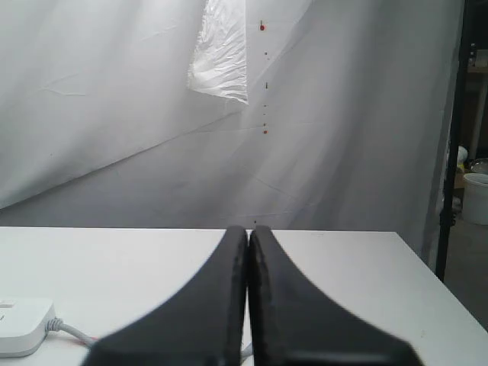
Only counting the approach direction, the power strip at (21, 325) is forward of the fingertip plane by 21.4cm.
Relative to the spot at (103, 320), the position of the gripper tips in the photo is higher.
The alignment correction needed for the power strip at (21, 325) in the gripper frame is 23.0cm left and 21.9cm down.
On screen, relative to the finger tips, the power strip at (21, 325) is lower.
